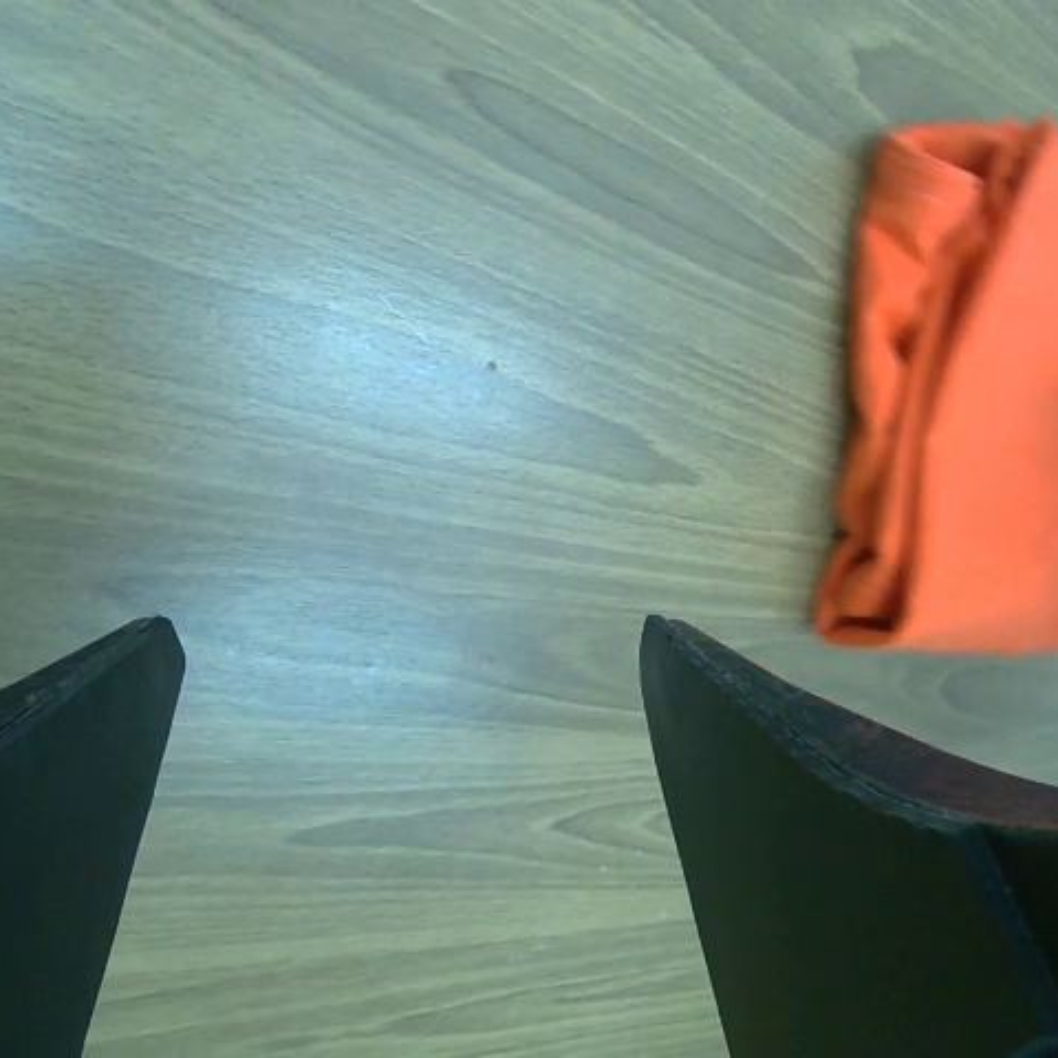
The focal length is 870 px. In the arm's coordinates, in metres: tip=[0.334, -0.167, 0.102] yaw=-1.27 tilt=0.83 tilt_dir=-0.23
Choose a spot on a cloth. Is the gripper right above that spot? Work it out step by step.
Cloth: at (988, 508)
Spot straight below the gripper: (254, 544)
Error right in the image ≈ 0.295 m
Error up in the image ≈ -0.013 m (as if seen from straight overhead; perspective puts the point's pixel above the landing spot)
Image right, in the arm's axes = (cos(yaw), sin(yaw)) = (cos(-1.27), sin(-1.27)) = (0.296, -0.955)
Image up, in the arm's axes = (-sin(yaw), cos(yaw)) = (0.955, 0.296)
Move = error right × image right + error up × image up = 0.295 × (0.296, -0.955) + (-0.013) × (0.955, 0.296) = (0.075, -0.286) m
Goal = tip + move = (0.334, -0.167) + (0.075, -0.286) = (0.409, -0.453) m
Distance to move = √(0.075² + (-0.286)²) = 0.296 m
Lined up (within 0.02 m)? 0.296 ≥ 0.02, so no
